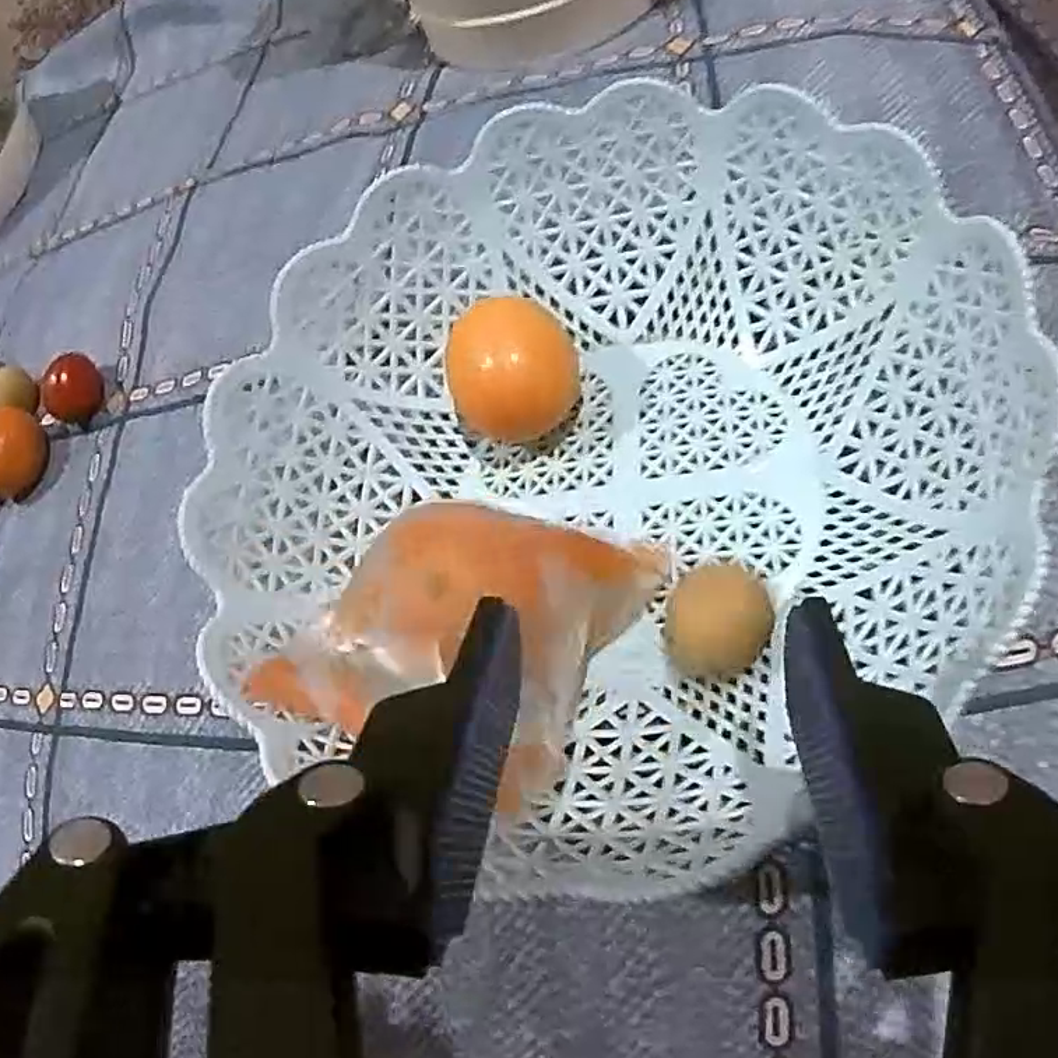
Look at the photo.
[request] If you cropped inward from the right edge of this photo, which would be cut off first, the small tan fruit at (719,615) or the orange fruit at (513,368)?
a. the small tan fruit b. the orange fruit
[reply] a
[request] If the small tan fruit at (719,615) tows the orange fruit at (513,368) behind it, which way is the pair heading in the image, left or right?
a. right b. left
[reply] a
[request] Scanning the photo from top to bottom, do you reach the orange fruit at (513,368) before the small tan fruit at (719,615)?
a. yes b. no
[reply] a
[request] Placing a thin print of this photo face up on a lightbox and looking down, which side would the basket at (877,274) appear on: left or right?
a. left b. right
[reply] b
